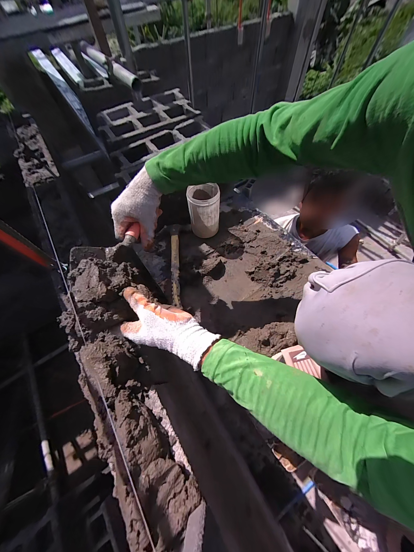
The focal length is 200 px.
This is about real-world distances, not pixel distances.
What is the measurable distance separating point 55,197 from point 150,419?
2.481ft

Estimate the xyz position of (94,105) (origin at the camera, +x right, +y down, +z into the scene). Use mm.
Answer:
(-528, -803, 926)

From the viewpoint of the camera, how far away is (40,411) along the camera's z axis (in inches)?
65.06

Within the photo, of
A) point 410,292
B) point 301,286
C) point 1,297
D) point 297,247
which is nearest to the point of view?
point 410,292

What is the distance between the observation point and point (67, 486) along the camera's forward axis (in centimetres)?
144.5

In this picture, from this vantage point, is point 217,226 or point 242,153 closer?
point 242,153

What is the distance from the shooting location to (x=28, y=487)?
1328 mm

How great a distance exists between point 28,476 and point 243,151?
7.635 ft

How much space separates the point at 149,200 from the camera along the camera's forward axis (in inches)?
14.61

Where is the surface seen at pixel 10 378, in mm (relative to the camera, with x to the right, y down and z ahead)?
(-1773, 920, 1770)

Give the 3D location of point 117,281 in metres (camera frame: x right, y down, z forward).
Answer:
(-0.163, 0.009, 0.359)

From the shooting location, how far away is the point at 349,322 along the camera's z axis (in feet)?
0.554

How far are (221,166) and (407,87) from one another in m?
0.233

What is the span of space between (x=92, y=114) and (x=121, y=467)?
1348 mm

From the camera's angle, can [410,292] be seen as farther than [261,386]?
No

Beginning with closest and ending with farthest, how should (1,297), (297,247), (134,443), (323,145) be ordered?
(323,145), (134,443), (297,247), (1,297)

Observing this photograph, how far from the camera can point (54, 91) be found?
149.3 centimetres

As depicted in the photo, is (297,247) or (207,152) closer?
(207,152)

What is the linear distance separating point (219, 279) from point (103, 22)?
1381mm

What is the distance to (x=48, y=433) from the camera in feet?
5.277

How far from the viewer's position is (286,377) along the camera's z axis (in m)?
0.262

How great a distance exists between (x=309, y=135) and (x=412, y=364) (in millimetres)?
263

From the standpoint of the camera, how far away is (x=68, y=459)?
156.1cm
